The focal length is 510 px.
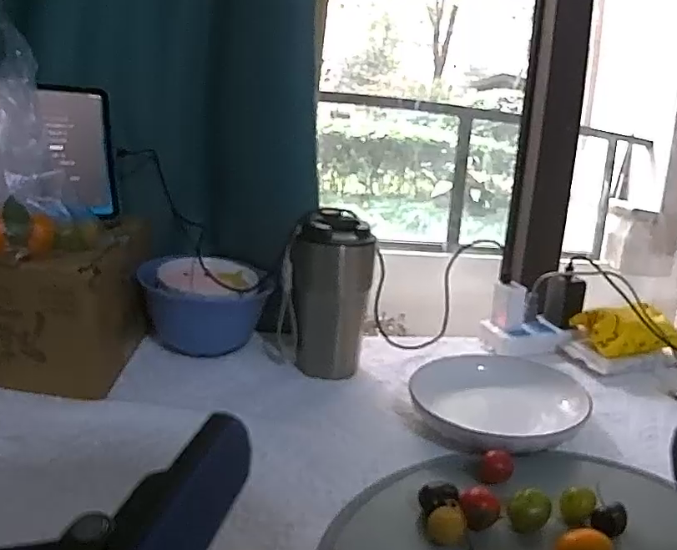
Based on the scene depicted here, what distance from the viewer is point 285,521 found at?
0.330 m

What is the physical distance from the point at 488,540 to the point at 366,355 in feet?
1.049

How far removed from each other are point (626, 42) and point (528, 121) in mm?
1715

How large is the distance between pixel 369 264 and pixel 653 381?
14.89 inches

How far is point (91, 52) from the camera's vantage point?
55.3 centimetres

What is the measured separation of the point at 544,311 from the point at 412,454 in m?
0.354

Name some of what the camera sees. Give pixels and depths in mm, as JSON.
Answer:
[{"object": "empty white bowl", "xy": [500, 404], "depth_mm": 492}, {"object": "red fruit", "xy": [496, 465], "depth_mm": 362}]

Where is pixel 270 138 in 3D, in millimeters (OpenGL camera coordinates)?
(-81, 151, -560)

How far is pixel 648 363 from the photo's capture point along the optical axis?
557 mm

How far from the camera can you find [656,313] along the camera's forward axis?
23.67 inches

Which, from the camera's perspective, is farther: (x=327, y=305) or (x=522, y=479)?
(x=327, y=305)

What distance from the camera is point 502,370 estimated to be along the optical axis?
0.535 m

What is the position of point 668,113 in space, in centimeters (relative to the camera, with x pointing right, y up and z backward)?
(148.4, 77.2, -191.9)

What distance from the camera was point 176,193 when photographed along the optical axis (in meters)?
0.668

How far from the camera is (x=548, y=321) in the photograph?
66.2 centimetres

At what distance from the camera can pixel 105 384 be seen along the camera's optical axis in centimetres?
45.6

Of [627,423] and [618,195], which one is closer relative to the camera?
[627,423]

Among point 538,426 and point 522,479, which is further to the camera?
point 538,426
